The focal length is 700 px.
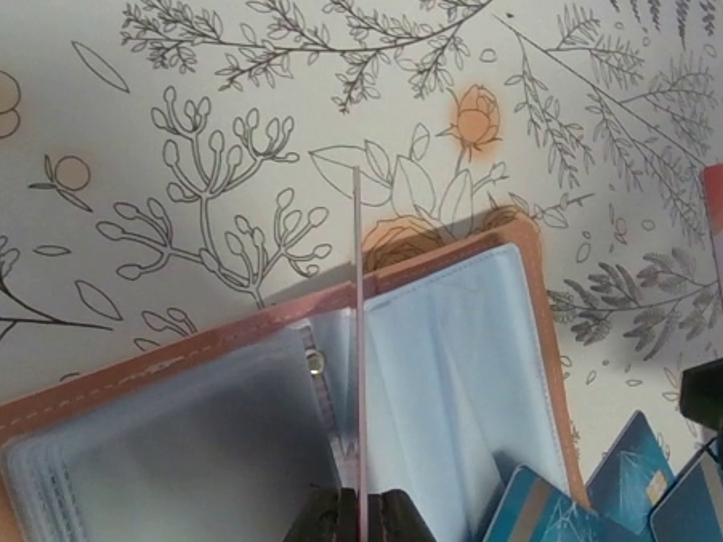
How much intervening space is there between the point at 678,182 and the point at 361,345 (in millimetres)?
167

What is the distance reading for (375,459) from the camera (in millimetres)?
163

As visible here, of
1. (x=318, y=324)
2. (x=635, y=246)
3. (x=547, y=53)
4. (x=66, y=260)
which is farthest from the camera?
(x=635, y=246)

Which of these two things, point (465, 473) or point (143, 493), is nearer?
point (143, 493)

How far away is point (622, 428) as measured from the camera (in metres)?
0.23

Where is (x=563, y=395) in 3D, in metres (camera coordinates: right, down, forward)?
(0.062, 0.038, 0.215)

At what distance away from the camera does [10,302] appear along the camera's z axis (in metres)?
0.13

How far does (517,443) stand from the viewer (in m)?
0.19

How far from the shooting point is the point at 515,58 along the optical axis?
0.21 metres

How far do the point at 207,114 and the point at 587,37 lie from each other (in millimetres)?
146

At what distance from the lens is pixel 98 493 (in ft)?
0.43

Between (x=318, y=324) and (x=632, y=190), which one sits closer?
(x=318, y=324)

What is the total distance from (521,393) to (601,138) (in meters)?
0.10

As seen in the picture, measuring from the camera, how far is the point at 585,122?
0.23m

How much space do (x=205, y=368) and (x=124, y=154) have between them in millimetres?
47

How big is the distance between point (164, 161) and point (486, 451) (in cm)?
11.0

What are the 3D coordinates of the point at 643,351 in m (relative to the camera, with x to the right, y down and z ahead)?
(0.099, 0.028, 0.245)

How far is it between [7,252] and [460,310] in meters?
0.11

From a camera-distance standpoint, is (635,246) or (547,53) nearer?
(547,53)

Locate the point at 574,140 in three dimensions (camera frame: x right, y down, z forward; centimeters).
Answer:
(7.0, -4.3, 22.9)

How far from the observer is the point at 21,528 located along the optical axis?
124 millimetres

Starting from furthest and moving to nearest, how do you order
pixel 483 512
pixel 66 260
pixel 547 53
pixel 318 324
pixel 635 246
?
pixel 635 246 > pixel 547 53 > pixel 483 512 > pixel 318 324 > pixel 66 260

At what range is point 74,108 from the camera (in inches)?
5.41
